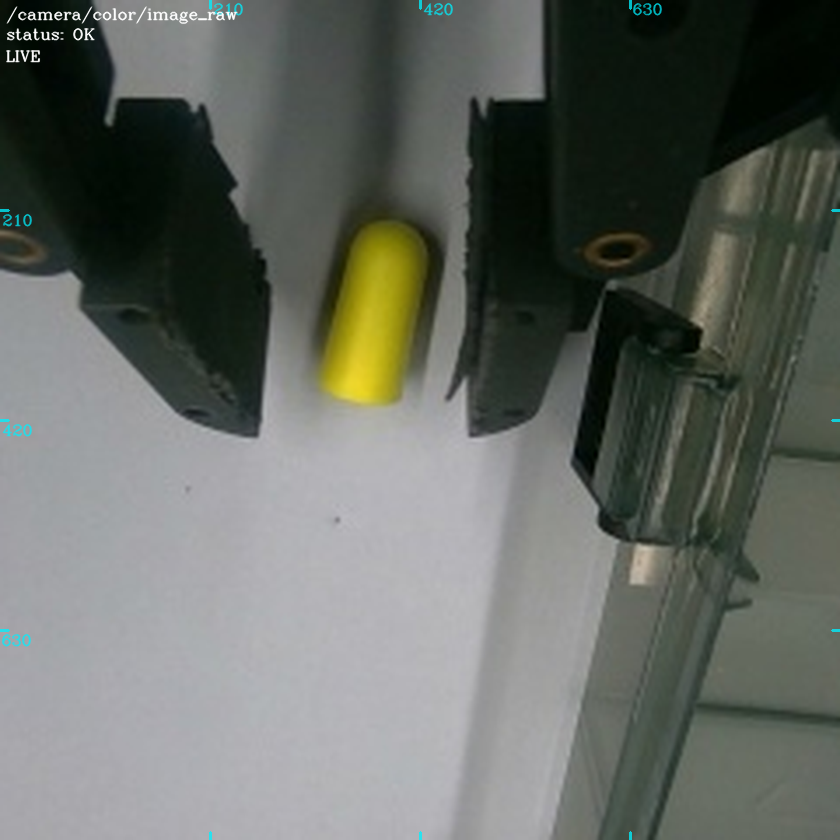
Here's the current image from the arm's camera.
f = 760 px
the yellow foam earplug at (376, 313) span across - 0.012 meters
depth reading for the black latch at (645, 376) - 0.087 meters
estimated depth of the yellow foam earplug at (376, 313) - 0.104 meters
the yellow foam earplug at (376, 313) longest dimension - 0.026 meters
